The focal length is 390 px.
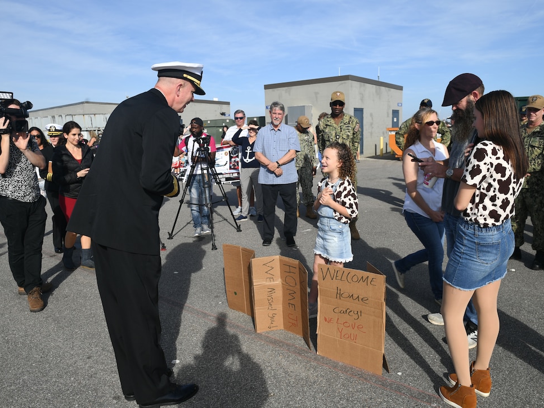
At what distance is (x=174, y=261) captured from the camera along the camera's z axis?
5.44m

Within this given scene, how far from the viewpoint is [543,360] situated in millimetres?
2851

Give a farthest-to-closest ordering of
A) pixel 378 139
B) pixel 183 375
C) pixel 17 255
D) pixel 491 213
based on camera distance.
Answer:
pixel 378 139 > pixel 17 255 > pixel 183 375 > pixel 491 213

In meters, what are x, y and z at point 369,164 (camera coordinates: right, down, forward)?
(4.31, -1.75, 17.54)

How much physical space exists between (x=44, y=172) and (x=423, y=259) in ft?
14.8

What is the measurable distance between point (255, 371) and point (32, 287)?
9.09 ft

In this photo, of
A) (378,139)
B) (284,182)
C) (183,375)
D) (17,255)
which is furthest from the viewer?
(378,139)

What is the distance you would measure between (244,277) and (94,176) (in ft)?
5.71

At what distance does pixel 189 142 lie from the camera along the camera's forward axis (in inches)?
264

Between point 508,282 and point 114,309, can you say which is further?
point 508,282

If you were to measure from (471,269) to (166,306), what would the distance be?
292 centimetres

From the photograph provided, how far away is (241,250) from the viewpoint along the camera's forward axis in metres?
3.48

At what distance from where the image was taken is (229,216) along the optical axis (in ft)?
27.0

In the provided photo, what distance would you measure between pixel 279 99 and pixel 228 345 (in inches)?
794

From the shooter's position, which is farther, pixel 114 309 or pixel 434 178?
pixel 434 178

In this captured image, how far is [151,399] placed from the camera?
241 centimetres

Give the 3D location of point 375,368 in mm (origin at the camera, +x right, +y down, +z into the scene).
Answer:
(722, 1146, 2763)

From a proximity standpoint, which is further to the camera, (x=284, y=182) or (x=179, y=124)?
(x=284, y=182)

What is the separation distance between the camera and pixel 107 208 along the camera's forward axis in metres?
2.22

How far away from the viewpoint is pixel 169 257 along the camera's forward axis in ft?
18.5

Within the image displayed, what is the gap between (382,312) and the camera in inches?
102

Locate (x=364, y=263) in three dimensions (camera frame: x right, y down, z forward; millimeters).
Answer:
(1158, 744, 4941)

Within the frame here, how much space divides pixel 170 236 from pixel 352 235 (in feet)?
9.63
